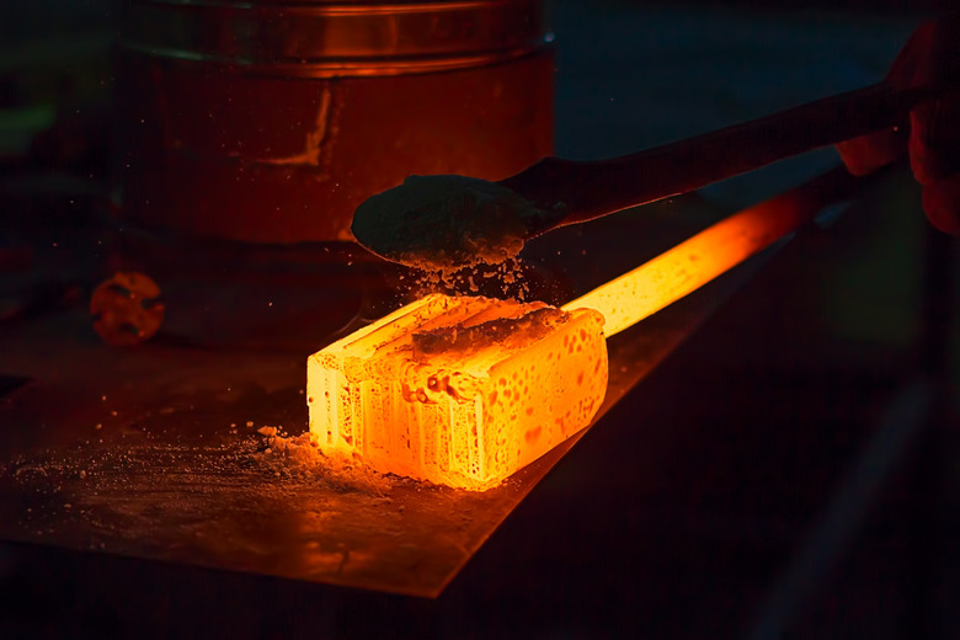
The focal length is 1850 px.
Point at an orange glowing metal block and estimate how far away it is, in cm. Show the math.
Position in the image: (459, 388)
Endpoints: (312, 410), (607, 366)
Size in the image = √((607 − 312)² + (410 − 366)²) = 298 px
Real size ≈ 10.7 cm
Depth = focal length × real size ÷ size in the image = 1850 × 10.7 ÷ 298 = 66.4 cm
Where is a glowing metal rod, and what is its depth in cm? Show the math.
Position in the image: (709, 254)
Endpoints: (564, 308), (852, 177)
Size in the image = √((852 − 564)² + (308 − 177)²) = 316 px
Real size ≈ 13.5 cm
Depth = focal length × real size ÷ size in the image = 1850 × 13.5 ÷ 316 = 79.0 cm
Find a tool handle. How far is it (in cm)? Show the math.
Position in the image: (709, 153)
Endpoints: (532, 201), (942, 94)
Size in the image = √((942 − 532)² + (201 − 94)²) = 424 px
Real size ≈ 15.8 cm
Depth = focal length × real size ÷ size in the image = 1850 × 15.8 ÷ 424 = 68.9 cm
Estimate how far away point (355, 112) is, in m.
0.759
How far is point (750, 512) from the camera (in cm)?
110.4
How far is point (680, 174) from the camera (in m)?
0.681
